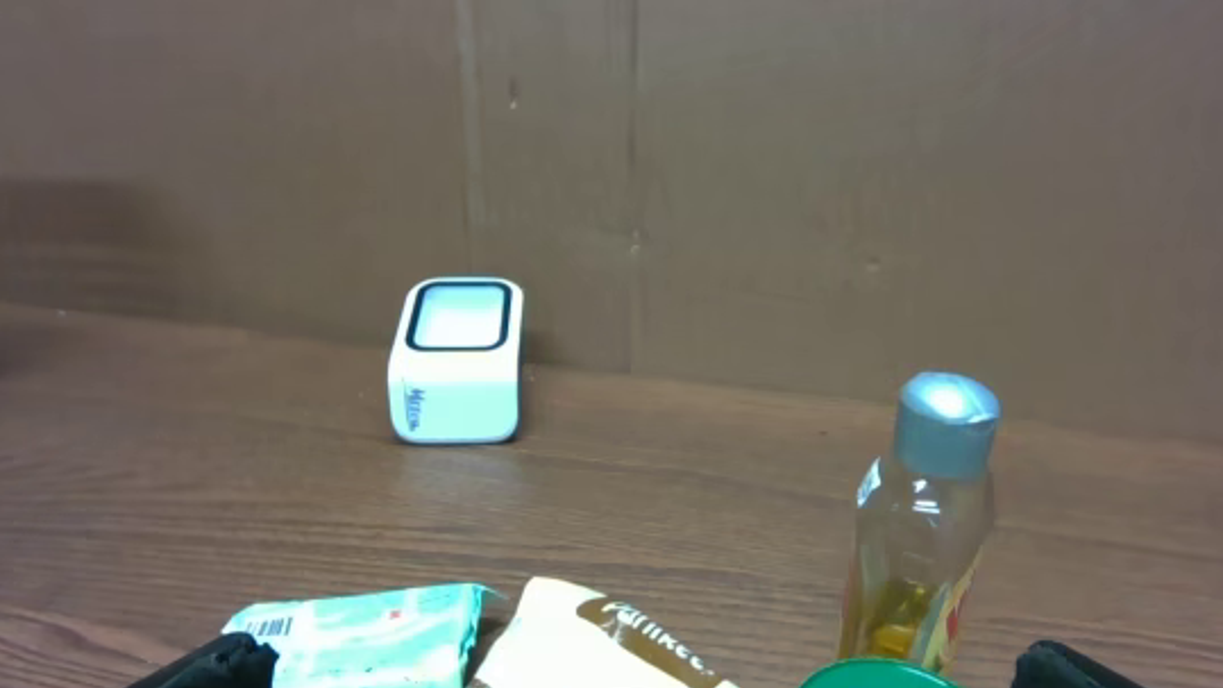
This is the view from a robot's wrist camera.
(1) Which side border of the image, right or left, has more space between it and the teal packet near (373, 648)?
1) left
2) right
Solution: 2
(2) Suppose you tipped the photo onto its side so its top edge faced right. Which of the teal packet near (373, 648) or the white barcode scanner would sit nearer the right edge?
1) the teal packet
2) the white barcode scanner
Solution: 2
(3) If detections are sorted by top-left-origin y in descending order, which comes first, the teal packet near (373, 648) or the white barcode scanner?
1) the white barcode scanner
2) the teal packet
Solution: 2
